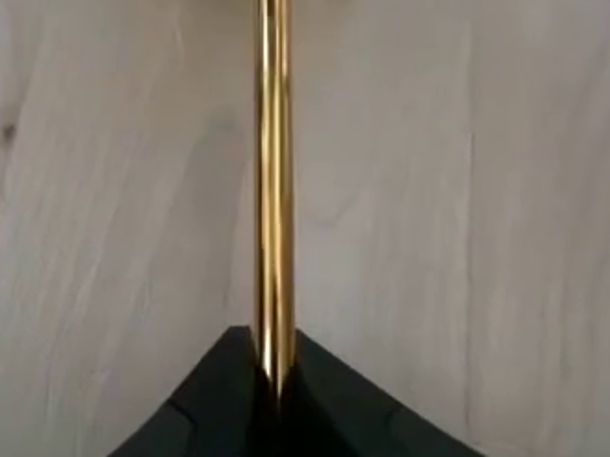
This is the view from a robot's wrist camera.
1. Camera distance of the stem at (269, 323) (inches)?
4.0 in
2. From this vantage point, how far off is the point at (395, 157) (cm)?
12.4 cm
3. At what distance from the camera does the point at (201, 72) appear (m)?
0.122 m
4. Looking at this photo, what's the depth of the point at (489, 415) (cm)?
11.2 cm
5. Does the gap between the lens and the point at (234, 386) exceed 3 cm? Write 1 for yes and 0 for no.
1
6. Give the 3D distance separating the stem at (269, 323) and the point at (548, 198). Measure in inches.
2.5 in
